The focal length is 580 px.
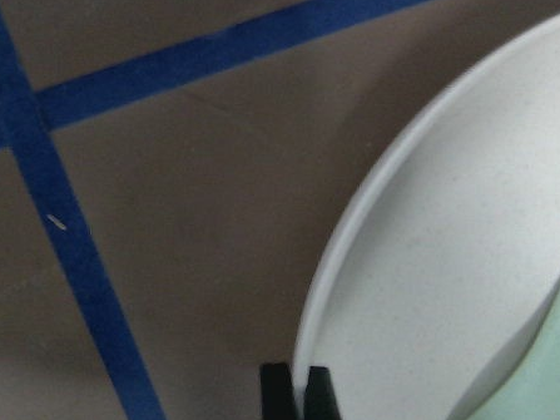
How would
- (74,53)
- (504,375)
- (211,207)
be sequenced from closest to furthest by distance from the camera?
(74,53)
(211,207)
(504,375)

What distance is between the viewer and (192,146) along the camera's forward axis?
0.167 metres

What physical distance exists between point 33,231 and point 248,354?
3.10 inches

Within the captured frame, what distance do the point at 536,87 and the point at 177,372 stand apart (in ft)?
0.466

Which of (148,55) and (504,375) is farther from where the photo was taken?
(504,375)

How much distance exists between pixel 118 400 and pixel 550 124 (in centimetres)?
16.0

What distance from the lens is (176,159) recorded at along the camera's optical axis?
0.546 ft

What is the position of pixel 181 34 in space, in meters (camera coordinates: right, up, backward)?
(-0.028, 0.049, -0.160)

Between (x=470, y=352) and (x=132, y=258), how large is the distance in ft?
0.370

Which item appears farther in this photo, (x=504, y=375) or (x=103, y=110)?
(x=504, y=375)

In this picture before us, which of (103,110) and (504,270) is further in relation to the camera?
(504,270)

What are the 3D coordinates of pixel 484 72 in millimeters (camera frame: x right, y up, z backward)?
(60, 40, -175)

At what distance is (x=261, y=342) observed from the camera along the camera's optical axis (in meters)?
0.191

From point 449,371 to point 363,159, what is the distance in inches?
2.92

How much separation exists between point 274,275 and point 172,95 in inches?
2.59

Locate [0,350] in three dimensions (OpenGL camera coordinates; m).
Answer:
(-0.081, -0.041, -0.162)

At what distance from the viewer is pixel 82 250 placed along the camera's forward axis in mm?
164

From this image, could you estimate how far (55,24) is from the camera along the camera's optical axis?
149 millimetres

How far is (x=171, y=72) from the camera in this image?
16.1cm

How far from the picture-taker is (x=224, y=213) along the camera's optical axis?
17.6cm

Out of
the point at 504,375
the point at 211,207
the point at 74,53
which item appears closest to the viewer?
the point at 74,53

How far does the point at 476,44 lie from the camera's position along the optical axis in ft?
0.643

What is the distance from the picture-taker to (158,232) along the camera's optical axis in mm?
170
